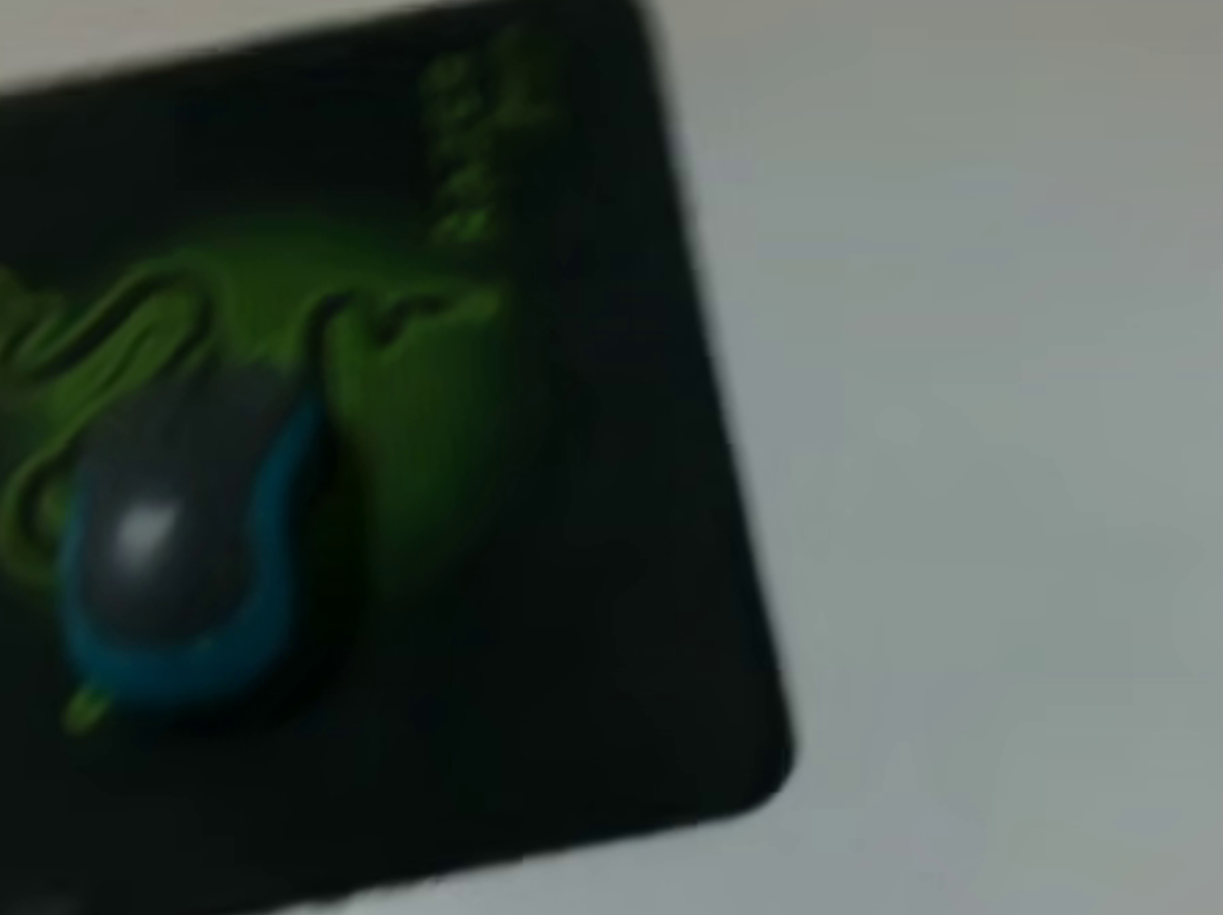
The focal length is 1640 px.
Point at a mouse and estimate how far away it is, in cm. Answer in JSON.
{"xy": [181, 575], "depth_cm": 37.2}
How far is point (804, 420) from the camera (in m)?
0.41
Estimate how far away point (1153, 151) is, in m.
0.44
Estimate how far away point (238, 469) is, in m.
0.39
